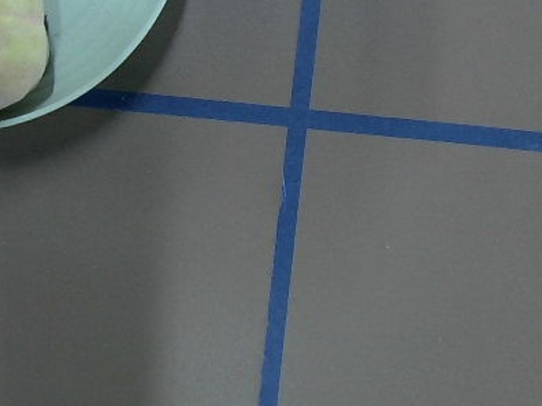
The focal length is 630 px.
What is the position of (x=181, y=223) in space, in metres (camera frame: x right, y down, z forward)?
(-0.048, 0.011, 0.336)

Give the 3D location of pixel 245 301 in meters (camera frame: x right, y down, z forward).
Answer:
(-0.014, 0.053, 0.341)

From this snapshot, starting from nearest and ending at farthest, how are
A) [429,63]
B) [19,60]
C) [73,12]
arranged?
[19,60]
[73,12]
[429,63]

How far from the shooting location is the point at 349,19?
33.6 centimetres

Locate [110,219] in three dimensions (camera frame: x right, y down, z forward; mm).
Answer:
(-86, 9, 332)

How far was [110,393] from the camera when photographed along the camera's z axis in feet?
1.110

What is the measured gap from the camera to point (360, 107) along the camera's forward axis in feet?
1.116

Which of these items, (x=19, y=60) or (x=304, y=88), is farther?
(x=304, y=88)

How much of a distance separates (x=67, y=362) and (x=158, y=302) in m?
0.059

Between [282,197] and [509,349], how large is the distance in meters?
0.149

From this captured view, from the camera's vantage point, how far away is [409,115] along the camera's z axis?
1.124ft

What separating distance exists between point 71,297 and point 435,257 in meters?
0.197

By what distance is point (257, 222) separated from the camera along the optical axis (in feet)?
1.113

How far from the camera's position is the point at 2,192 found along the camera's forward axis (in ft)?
1.072

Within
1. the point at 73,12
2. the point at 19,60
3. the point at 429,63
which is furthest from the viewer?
the point at 429,63

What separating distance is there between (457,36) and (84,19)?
0.644 feet

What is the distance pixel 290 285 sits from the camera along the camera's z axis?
0.343m

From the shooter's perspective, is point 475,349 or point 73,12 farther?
point 475,349

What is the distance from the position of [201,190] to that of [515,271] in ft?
0.572

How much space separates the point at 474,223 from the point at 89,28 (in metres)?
0.228

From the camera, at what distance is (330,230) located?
34.3 cm

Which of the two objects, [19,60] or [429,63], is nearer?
[19,60]

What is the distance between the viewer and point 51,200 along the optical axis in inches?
12.96
